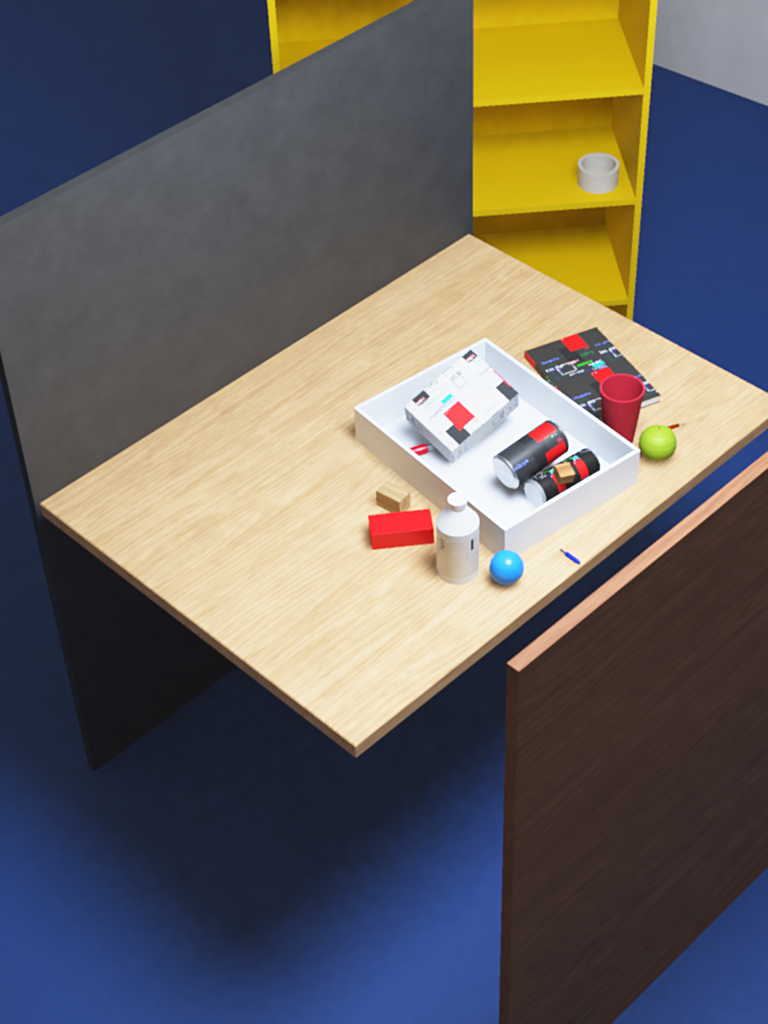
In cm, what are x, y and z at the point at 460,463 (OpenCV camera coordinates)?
(13.3, -8.4, 316.6)

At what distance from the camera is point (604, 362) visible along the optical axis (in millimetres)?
3334

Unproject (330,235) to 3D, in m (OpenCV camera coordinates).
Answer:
(-0.098, -0.508, 3.351)

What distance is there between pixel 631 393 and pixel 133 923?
1.329 m

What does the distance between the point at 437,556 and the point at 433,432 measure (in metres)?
0.276

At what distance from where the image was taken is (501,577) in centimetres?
292.1

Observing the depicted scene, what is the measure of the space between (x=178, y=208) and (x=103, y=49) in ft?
9.463

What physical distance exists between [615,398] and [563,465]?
208 millimetres

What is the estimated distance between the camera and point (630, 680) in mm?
2515

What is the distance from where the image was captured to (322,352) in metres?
3.406

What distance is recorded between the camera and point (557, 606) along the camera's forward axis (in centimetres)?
391.1

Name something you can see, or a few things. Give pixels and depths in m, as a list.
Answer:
- block (392, 498): 3.060 m
- cup (621, 404): 3.102 m

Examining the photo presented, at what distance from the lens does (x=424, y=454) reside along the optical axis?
317.7 cm

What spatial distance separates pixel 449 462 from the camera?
10.395 feet

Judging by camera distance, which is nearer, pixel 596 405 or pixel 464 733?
pixel 596 405

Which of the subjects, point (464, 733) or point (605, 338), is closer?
point (605, 338)

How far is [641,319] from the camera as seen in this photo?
4.624 metres

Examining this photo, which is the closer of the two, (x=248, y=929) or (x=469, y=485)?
(x=469, y=485)
